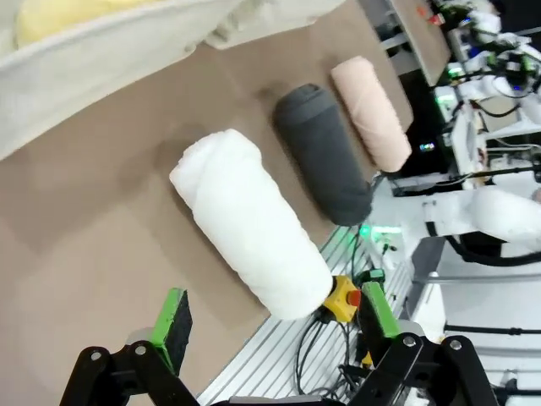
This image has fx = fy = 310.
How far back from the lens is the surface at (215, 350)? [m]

0.313 m

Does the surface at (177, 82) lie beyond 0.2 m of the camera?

yes

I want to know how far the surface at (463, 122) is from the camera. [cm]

162.0 cm

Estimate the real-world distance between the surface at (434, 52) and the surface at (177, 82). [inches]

71.2 in

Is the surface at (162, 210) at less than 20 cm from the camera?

no

